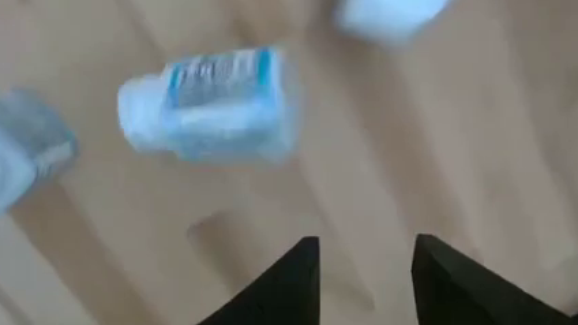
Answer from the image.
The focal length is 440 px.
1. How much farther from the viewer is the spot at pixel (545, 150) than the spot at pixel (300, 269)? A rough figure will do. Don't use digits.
two hundred twenty-three millimetres
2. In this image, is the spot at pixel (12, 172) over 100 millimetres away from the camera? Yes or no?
yes
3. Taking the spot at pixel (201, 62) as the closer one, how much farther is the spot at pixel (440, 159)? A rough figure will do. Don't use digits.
seventy-seven millimetres
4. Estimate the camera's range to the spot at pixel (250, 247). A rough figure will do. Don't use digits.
three hundred seven millimetres
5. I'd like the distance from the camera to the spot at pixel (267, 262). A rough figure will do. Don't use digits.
three hundred twelve millimetres
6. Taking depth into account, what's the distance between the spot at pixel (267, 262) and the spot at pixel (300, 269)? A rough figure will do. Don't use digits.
two hundred thirty-four millimetres
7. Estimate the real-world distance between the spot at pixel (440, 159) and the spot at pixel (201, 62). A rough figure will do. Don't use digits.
one hundred seventy-four millimetres
